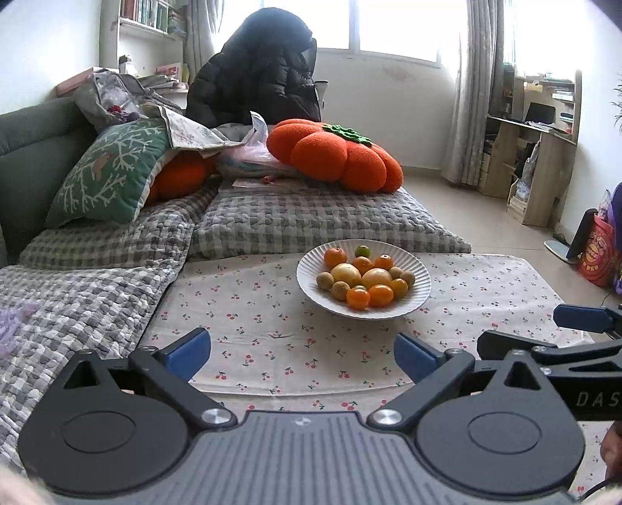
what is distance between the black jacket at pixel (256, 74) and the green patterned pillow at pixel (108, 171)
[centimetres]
Best guess: 96.6 cm.
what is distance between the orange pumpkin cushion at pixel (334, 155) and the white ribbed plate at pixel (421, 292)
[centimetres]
Best guess: 36.3 cm.
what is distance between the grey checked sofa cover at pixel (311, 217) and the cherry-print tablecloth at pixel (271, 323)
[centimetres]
Best guess: 24.9 cm.
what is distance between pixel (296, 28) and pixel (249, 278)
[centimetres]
Best guess: 139.6 cm.
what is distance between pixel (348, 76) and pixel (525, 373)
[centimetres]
Best guess: 256.8 cm.
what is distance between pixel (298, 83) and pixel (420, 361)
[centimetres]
Best guess: 139.4 cm.
